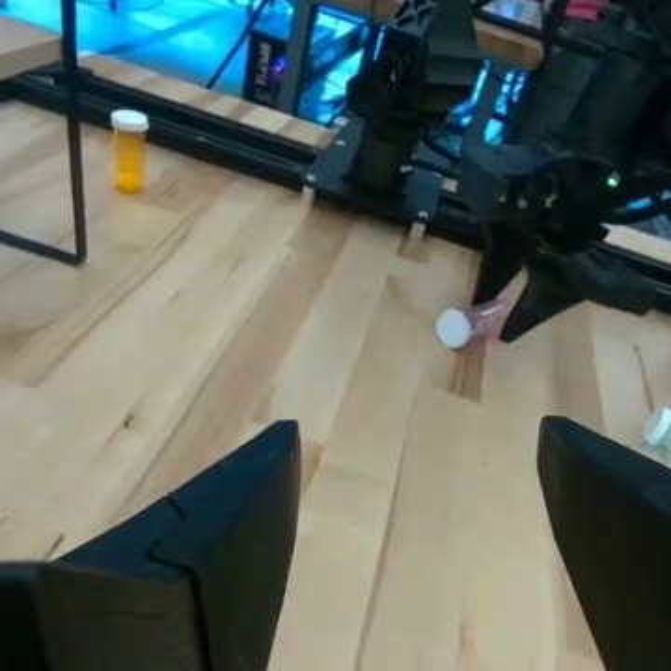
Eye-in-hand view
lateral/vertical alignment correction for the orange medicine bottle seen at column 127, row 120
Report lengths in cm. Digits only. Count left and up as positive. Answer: +19.5, +5.8
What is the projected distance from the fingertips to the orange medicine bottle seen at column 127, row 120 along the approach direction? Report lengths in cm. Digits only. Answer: 39.8
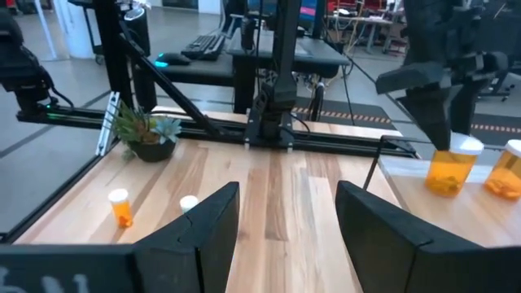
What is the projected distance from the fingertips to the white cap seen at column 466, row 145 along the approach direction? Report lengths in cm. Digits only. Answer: 18.8
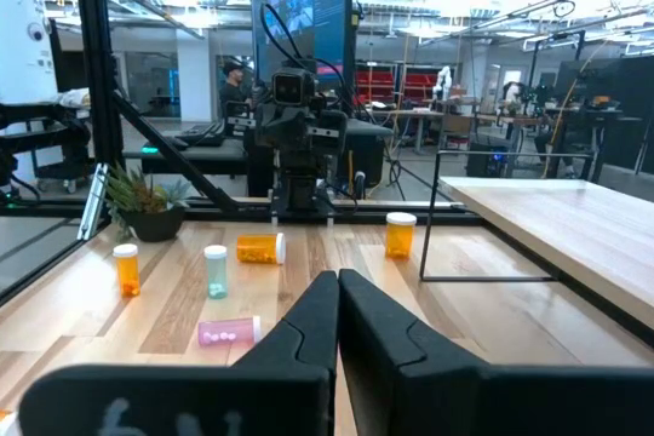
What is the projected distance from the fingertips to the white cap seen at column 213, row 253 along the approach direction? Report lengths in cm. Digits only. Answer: 36.2
